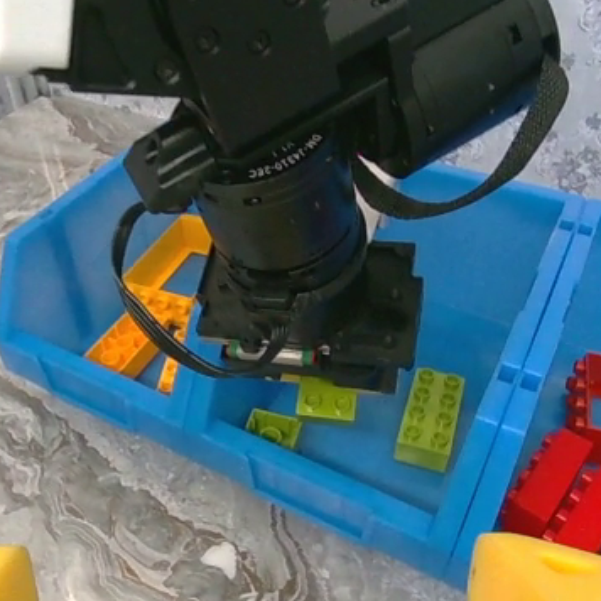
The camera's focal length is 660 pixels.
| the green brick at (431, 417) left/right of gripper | right |
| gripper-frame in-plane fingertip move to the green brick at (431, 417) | right by 11.5 centimetres, down by 15.3 centimetres |
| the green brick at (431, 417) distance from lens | 40.3 centimetres |
